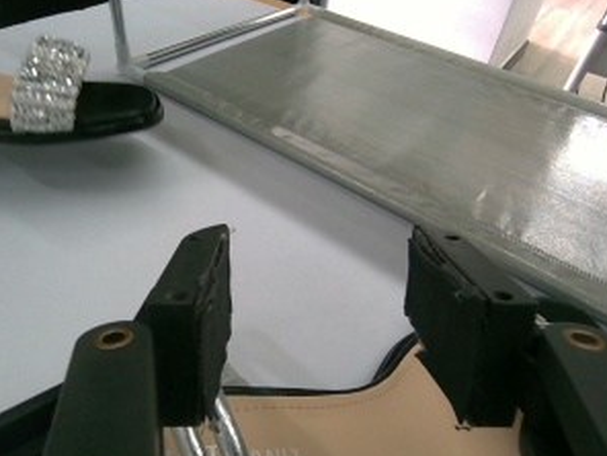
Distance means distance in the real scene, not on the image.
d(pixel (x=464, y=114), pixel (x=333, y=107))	4.5 inches
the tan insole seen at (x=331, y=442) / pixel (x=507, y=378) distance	3.6 inches
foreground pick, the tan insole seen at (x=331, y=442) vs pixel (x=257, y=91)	The tan insole seen at (x=331, y=442)
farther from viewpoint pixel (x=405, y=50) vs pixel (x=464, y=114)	Pixel (x=405, y=50)
